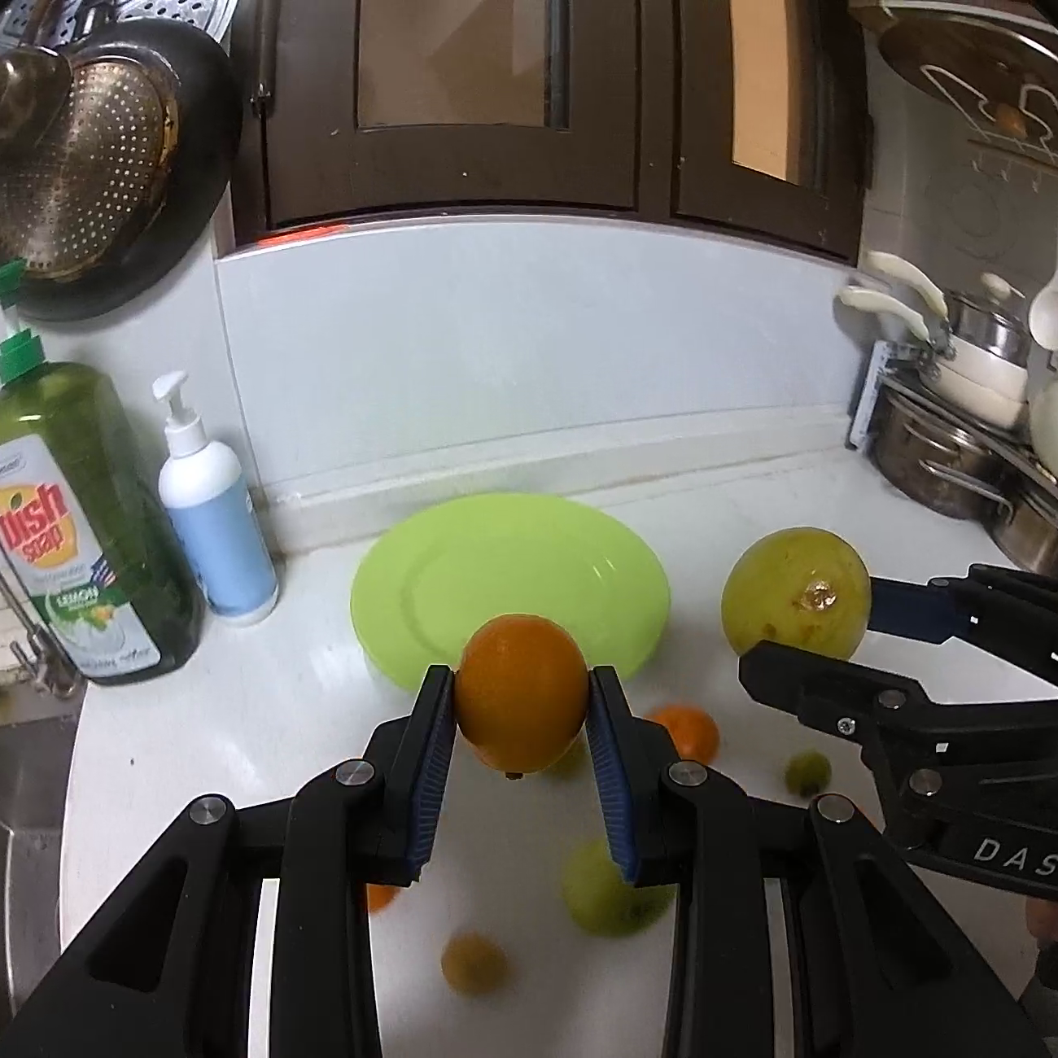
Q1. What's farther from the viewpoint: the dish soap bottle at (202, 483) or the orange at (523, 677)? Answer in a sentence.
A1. I'd go with the dish soap bottle.

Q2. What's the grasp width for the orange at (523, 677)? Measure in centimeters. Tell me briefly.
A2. Close to 3.0 centimeters.

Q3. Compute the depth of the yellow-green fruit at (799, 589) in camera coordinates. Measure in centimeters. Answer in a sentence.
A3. The yellow-green fruit at (799, 589) sits about 12.0 centimeters away.

